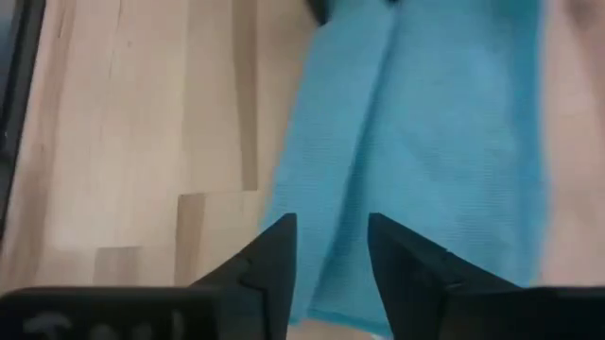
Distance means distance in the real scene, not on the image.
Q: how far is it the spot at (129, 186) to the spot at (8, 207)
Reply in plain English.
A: I get 0.069 m.
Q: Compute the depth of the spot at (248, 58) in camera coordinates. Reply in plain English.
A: Approximately 0.179 m.
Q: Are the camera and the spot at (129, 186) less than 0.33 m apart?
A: yep
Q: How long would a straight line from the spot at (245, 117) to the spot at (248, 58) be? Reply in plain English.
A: I get 0.038 m.
